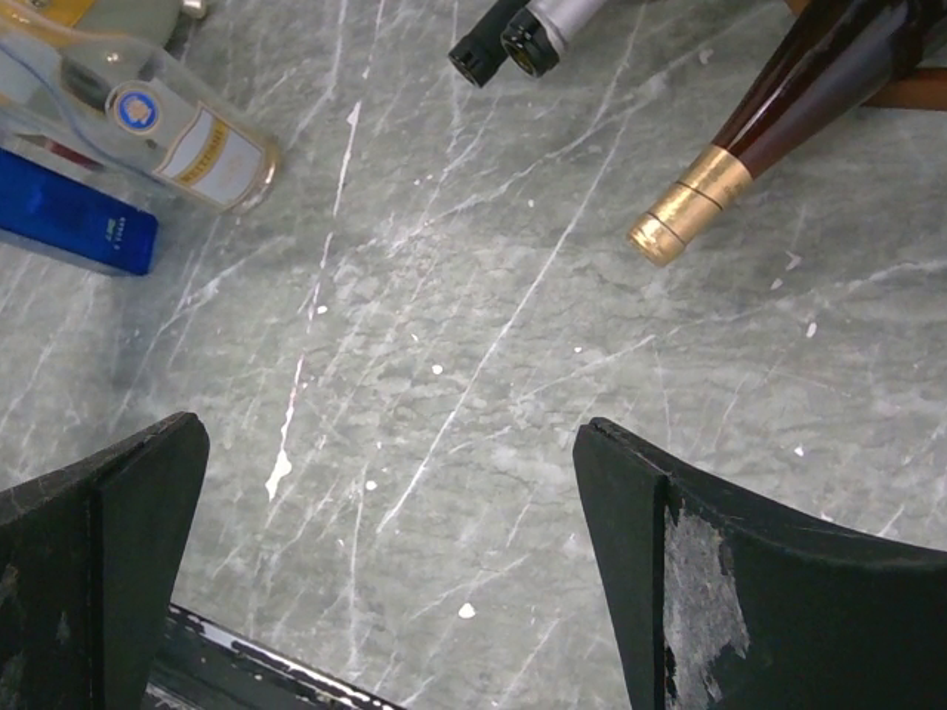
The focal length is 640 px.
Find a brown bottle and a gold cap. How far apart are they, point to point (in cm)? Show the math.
Brown bottle: pixel (857, 43), depth ~ 29.1 cm
Gold cap: pixel (713, 181), depth ~ 32.0 cm
Gap in the image plane ~ 7.7 cm
Depth gap = 32.0 - 29.1 = 2.9 cm
Total distance = sqrt(gap in the image plane**2 + depth gap**2) = sqrt(7.7**2 + 2.9**2) = 8.2 cm
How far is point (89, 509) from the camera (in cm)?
9.8
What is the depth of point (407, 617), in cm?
42.5
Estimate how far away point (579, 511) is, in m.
0.39
